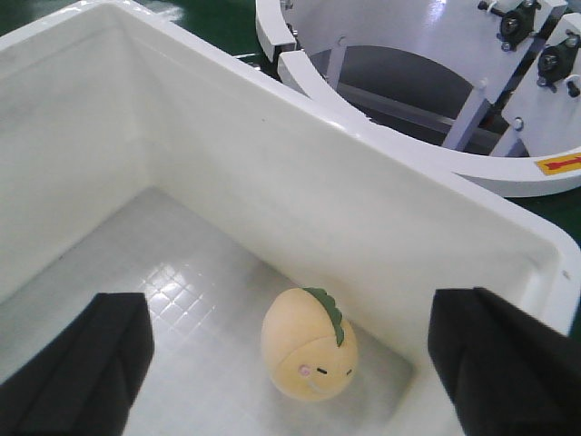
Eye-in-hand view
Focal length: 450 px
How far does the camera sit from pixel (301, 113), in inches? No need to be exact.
approx. 11 inches

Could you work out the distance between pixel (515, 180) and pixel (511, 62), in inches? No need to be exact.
approx. 18 inches

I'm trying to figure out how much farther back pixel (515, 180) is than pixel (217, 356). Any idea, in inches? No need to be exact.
approx. 4 inches

